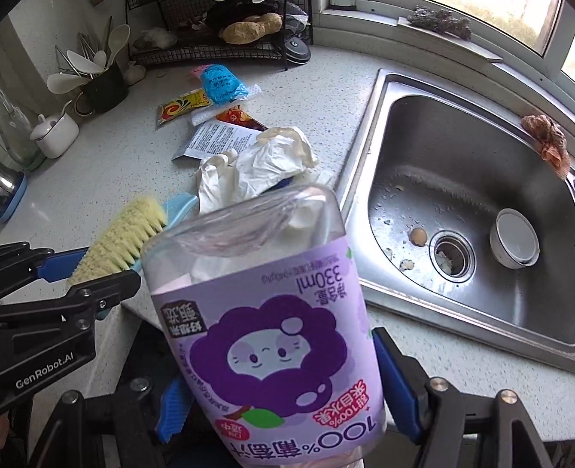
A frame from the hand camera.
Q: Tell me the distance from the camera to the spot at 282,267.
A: ~2.6 in
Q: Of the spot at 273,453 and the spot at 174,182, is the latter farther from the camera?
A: yes
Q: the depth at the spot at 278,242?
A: ~2.6 in
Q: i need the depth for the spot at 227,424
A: ~2.5 in
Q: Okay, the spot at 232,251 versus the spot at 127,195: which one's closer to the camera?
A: the spot at 232,251
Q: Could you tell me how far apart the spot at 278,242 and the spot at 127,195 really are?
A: ~11.1 in
